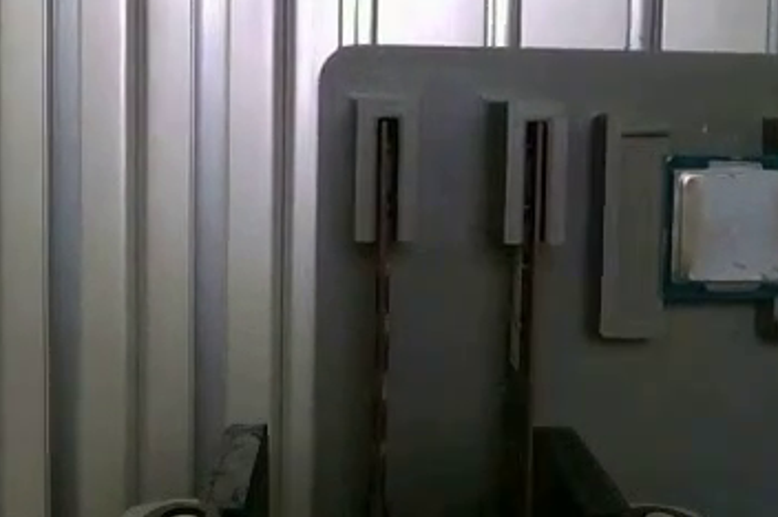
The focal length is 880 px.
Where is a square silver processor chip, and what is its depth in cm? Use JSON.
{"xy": [732, 208], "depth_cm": 22.1}
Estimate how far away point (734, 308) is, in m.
0.23
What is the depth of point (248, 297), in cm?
23.6
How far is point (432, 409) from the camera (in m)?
0.23
